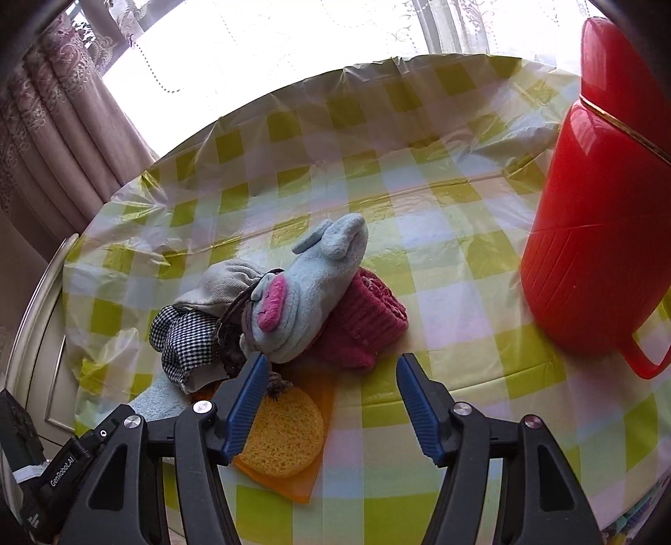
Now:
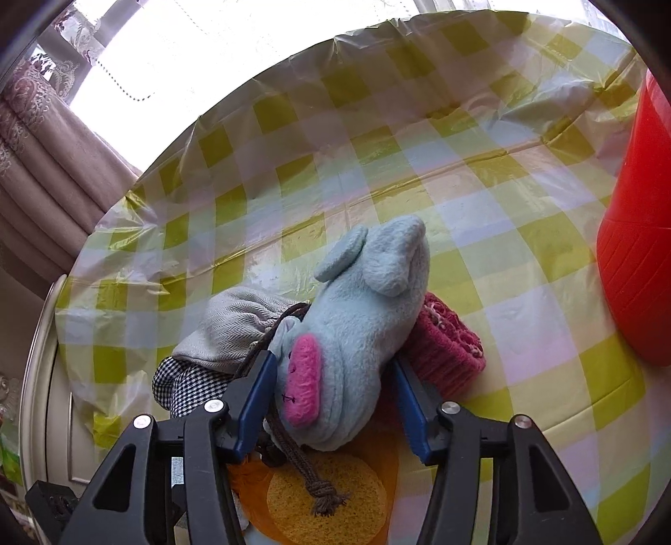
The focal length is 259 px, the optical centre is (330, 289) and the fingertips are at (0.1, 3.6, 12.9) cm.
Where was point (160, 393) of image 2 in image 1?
[156, 334]
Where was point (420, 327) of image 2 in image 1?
[354, 284]
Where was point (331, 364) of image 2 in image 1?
[291, 294]
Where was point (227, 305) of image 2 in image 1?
[224, 267]
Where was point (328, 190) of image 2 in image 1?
[316, 196]
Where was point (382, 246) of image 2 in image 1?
[335, 230]
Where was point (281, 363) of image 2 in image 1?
[260, 300]
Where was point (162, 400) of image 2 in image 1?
[156, 341]
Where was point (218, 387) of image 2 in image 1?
[208, 328]
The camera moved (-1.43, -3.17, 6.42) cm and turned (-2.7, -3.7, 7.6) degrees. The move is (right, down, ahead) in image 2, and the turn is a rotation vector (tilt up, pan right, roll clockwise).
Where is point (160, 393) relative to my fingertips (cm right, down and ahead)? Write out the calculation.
Match in image 1: (156, 334)
Lens distortion: too large to triangulate
Depth ~ 18.2 cm
Right of the camera ~ -15.2 cm
Down from the camera ~ 9.2 cm
Offset = (right, down, depth) - fingertips = (-15.2, 9.2, 18.2) - (0.1, 3.6, 12.9) = (-15.3, 5.6, 5.3) cm
Is that point where the fingertips would close? no
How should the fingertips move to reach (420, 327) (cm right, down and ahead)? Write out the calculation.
Match in image 1: (354, 284)
Lens distortion: small
Corrected for the turn = (354, 284) rotated by (2.7, 3.7, -7.6) degrees = (369, 267)
Disparity in y = 267 - 327 = -60 px
Pixels from centre = 267 - 289 = -22 px
Depth = (focal length * move down - pixels from centre * move ahead) / disparity = (259 * (-3.17) - (-22) * 6.42) / (-60) = (-821.03 - (-141.24)) / (-60) = -679.79 / (-60) = 11.3 cm
Right of the camera ~ 4.1 cm
Down from the camera ~ 1.7 cm
Offset = (right, down, depth) - fingertips = (4.1, 1.7, 11.3) - (0.1, 3.6, 12.9) = (4.0, -1.9, -1.6) cm
Is that point where the fingertips would close? no
